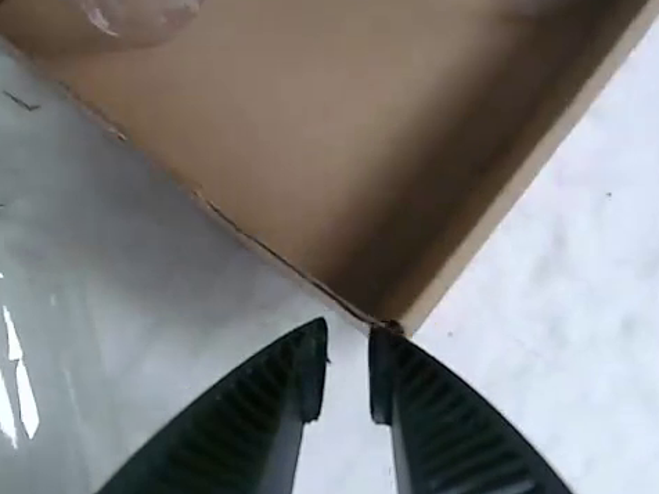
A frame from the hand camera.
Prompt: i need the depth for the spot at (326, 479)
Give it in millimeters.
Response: 180 millimeters from the camera.

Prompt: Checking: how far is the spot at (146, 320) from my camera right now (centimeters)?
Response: Maybe 18.7 centimeters.

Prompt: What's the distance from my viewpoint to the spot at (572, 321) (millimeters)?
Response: Roughly 191 millimeters from the viewpoint.

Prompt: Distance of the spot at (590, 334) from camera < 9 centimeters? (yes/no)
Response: no

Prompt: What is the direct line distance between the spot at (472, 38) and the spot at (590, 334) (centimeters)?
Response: It comes to 10.3 centimeters.

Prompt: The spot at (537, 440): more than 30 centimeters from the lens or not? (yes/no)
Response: no

